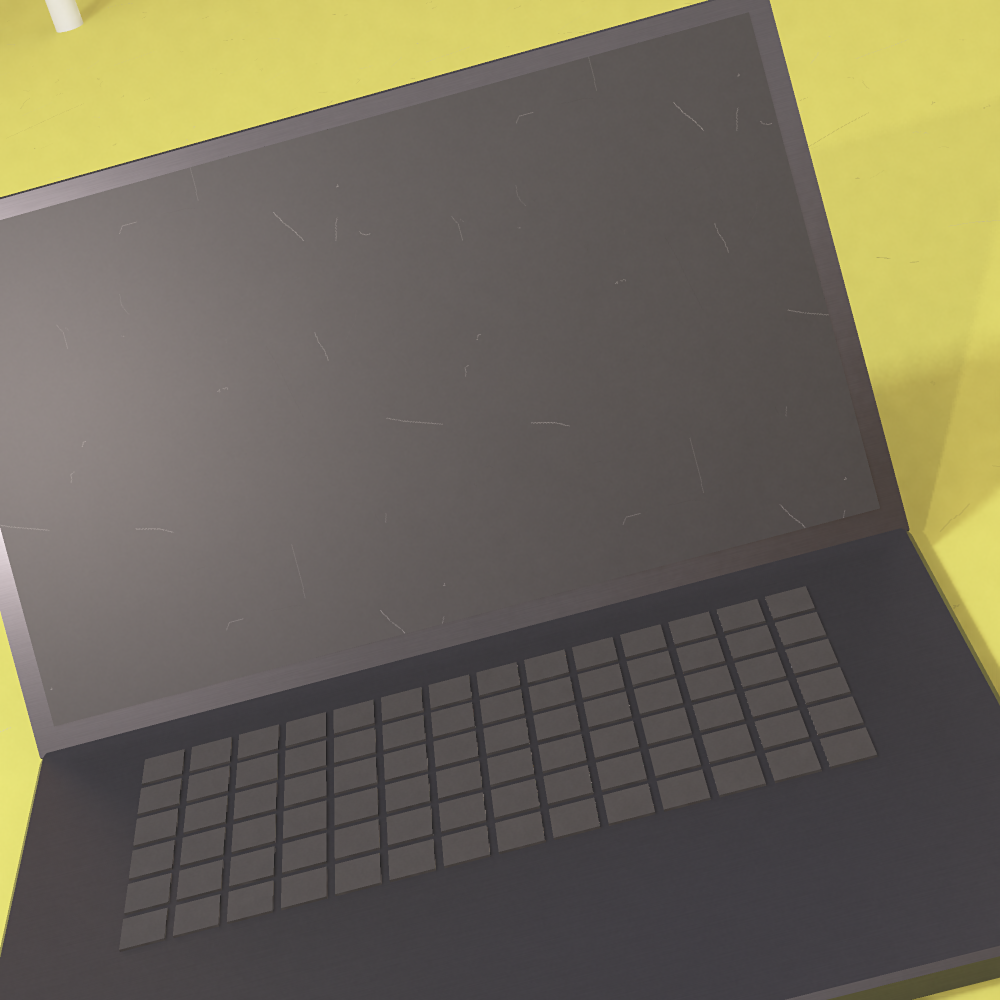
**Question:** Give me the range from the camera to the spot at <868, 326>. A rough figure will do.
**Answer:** about 96 centimeters

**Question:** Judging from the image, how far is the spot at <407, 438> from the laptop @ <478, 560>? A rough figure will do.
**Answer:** about 6 centimeters

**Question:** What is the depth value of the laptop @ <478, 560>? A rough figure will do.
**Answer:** about 78 centimeters

